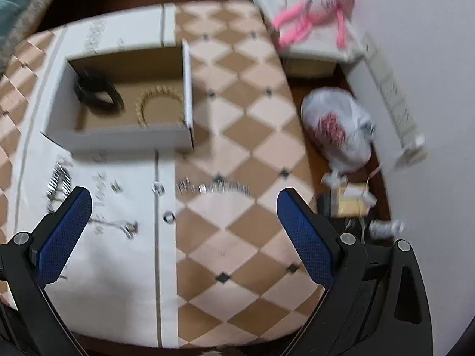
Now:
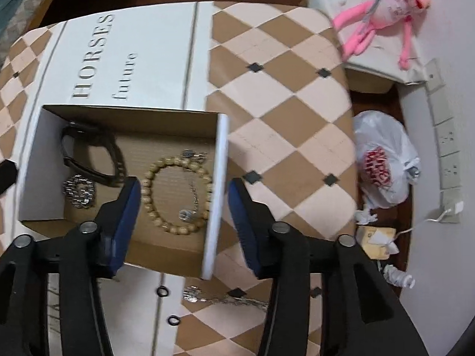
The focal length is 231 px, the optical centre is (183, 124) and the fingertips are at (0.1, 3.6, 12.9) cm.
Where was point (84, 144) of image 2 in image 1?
[91, 91]
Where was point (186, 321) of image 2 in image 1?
[181, 217]
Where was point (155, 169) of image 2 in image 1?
[144, 97]
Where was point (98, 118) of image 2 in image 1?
[102, 69]
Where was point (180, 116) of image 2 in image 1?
[160, 51]
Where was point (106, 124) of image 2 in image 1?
[108, 74]
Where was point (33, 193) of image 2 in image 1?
[55, 116]
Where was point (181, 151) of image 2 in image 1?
[161, 83]
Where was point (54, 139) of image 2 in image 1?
[70, 87]
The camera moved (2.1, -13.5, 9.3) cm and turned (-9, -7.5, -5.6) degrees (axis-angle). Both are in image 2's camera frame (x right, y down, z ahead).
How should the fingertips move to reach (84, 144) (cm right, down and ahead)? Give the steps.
Match in image 1: (91, 91)
Lens distortion: small
Without the rotation = (91, 91) rotated by (9, 7.5, 5.6) degrees = (127, 48)
Parallax in y = 48 - 144 = -96 px
Pixels from centre = 48 - 124 = -76 px
Depth = (focal length · move down - pixels from centre · move ahead) / parallax = (231 · (-13.5) - (-76) · 9.3) / (-96) = (-3118.5 - (-706.8)) / (-96) = -2411.7 / (-96) = 25.1 cm
Right of the camera ≈ -11.5 cm
Down from the camera ≈ 2.3 cm
From the fingertips = (right, down, depth) - fingertips = (-11.5, 2.3, 25.1) - (0.1, 3.6, 12.9) = (-11.6, -1.3, 12.2) cm
Between the fingers? no
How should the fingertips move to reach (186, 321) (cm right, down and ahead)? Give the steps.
Match in image 1: (181, 217)
Lens distortion: too large to triangulate
Depth ≈ 17.2 cm
Right of the camera ≈ 0.3 cm
Down from the camera ≈ 20.2 cm
From the fingertips = (right, down, depth) - fingertips = (0.3, 20.2, 17.2) - (0.1, 3.6, 12.9) = (0.2, 16.6, 4.3) cm
Between the fingers? no
